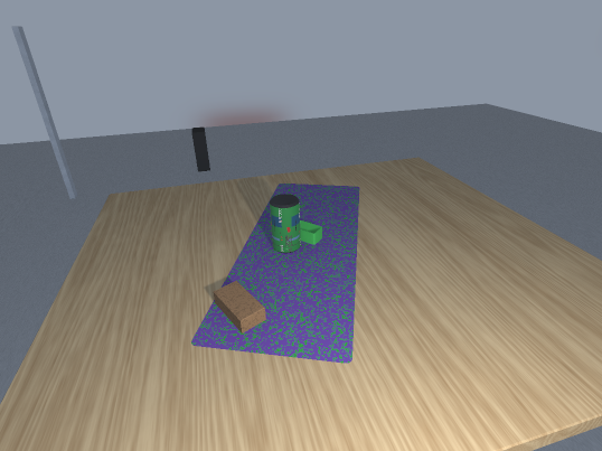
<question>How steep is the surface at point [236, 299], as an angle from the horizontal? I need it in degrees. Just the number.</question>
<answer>0</answer>
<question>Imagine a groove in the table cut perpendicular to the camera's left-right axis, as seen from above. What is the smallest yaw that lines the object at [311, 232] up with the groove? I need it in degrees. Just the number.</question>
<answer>56</answer>
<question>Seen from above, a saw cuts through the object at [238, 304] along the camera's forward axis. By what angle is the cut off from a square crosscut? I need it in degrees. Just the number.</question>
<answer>51</answer>
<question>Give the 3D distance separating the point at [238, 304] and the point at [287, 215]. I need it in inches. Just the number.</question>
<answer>8.7</answer>
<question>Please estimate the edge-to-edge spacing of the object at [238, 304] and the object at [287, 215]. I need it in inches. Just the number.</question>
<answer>5.9</answer>
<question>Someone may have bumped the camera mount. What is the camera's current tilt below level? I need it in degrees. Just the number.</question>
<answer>30</answer>
